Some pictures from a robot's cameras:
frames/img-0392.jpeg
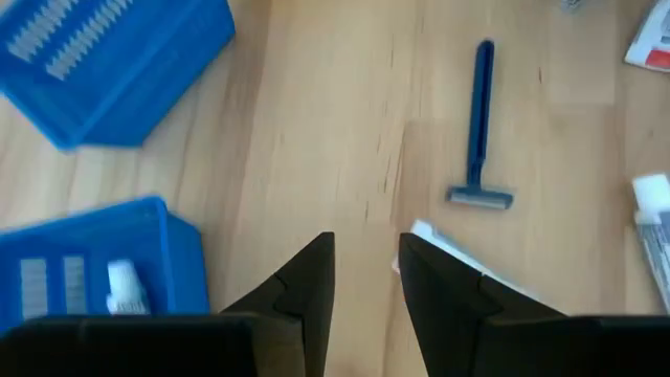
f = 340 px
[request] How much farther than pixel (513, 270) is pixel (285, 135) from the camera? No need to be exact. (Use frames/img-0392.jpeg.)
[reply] I'd say 0.04 m.
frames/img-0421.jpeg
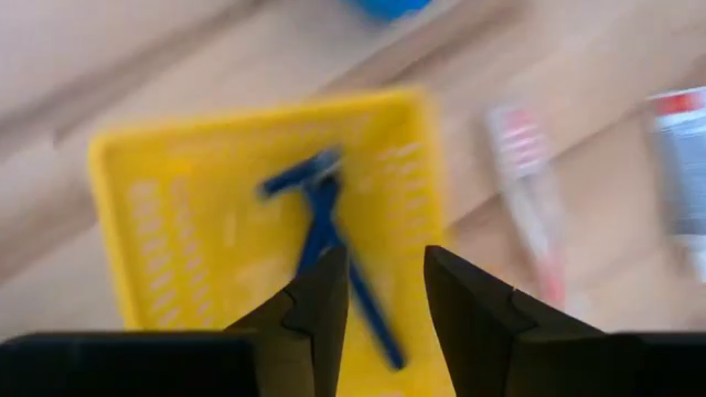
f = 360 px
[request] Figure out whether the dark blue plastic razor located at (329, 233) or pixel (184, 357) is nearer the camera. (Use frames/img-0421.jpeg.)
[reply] Pixel (184, 357) is the nearer one.
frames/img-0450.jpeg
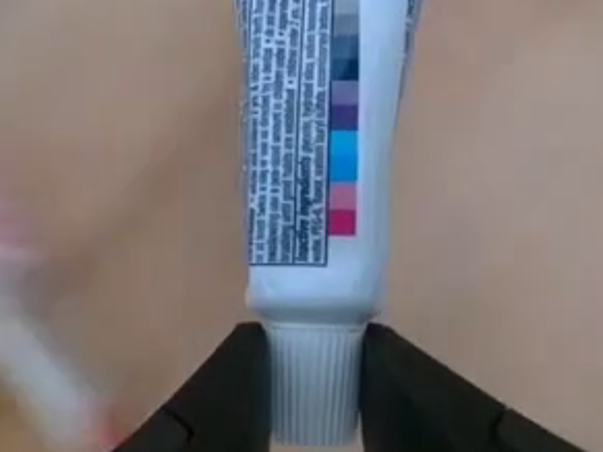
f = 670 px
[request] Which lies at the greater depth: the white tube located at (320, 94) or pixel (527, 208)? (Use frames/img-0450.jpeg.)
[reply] Pixel (527, 208) sits farther back.
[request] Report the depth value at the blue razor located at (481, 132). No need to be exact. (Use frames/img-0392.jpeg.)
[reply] I'd say 0.22 m.
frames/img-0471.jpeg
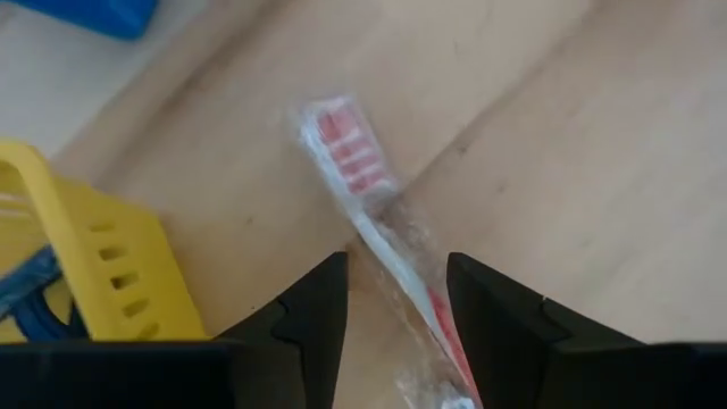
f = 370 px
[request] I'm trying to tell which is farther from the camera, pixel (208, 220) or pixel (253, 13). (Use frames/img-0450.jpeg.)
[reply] Pixel (208, 220) is farther.
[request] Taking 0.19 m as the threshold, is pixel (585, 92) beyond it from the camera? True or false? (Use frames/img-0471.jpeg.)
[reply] false
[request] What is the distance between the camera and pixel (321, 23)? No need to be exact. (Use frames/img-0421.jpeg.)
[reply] Close to 0.17 m.
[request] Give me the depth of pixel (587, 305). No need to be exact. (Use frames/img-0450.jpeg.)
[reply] 0.15 m, roughly.
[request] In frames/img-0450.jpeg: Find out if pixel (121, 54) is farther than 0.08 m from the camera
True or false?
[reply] true
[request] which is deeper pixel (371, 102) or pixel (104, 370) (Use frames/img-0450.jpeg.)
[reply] Farther: pixel (104, 370)
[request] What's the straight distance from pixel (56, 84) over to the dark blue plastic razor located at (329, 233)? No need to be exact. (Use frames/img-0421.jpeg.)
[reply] The distance is about 0.14 m.
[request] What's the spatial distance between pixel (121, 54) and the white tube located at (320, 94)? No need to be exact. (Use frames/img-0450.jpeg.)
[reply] Estimated: 0.07 m.
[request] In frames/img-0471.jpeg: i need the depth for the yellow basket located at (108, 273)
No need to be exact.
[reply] Close to 0.08 m.
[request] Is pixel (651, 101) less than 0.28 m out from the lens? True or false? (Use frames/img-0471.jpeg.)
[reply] true
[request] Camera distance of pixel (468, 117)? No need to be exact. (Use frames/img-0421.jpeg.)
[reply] Maybe 0.18 m.
